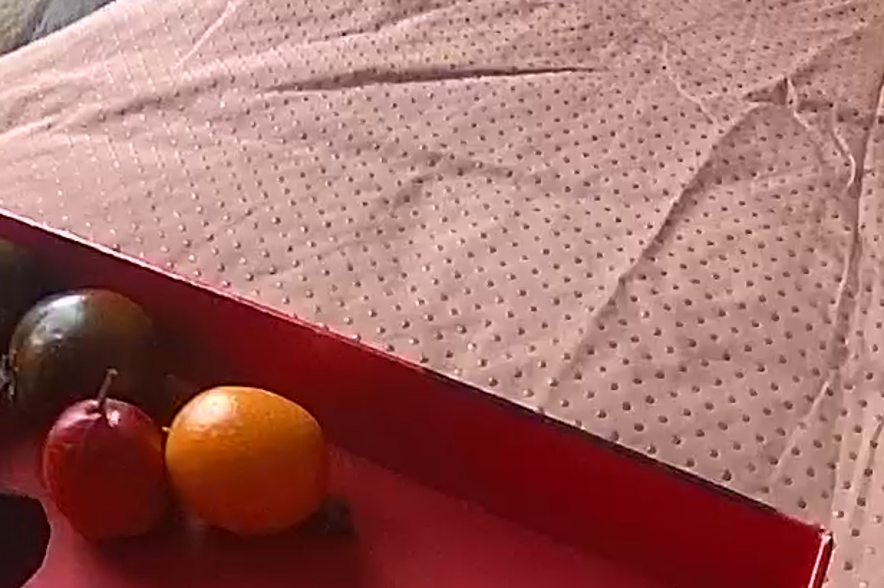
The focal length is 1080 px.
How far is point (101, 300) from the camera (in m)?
0.260
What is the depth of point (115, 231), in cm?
32.9
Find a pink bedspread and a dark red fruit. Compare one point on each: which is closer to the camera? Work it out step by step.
Pink bedspread: pixel (604, 152), depth ~ 34.2 cm
Dark red fruit: pixel (102, 476), depth ~ 23.1 cm
Compare the depths: 23.1 < 34.2
Answer: dark red fruit
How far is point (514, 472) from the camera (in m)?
0.236
